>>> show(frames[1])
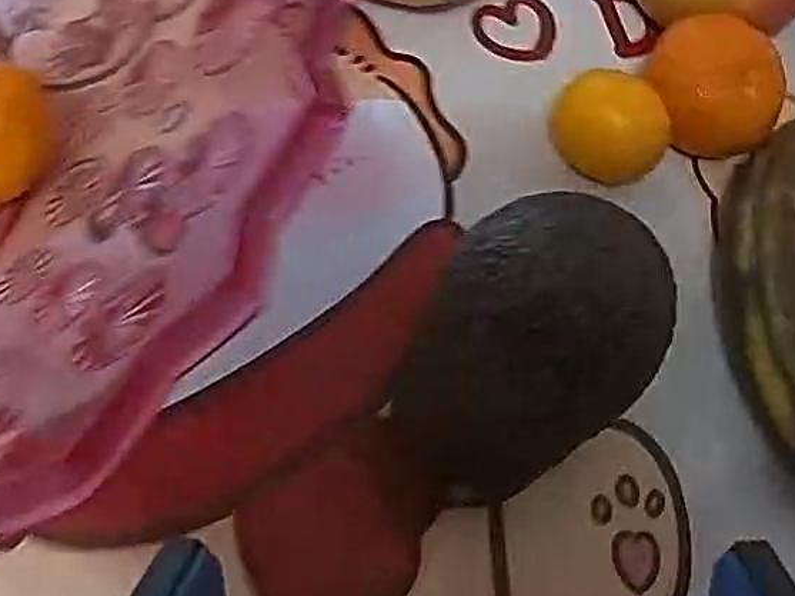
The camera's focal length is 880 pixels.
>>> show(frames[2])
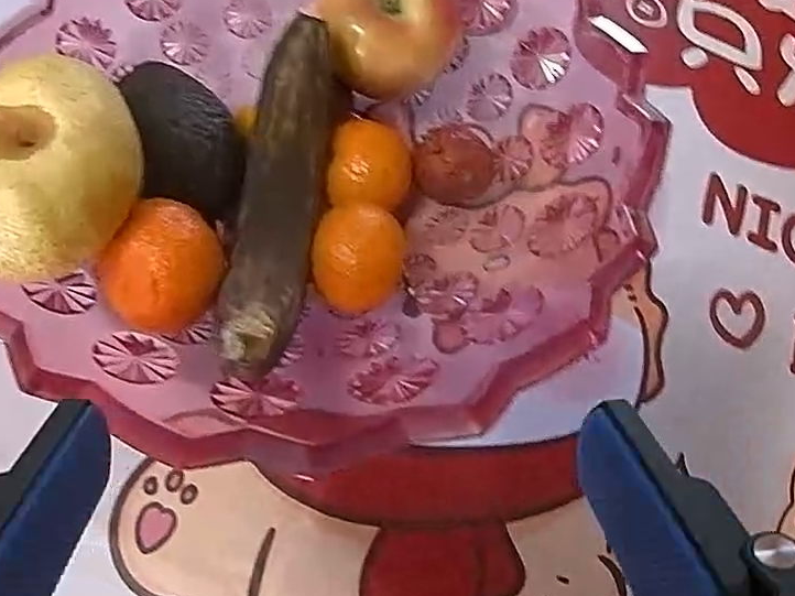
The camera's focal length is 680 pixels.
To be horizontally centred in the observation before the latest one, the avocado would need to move left.
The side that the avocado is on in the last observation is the left.
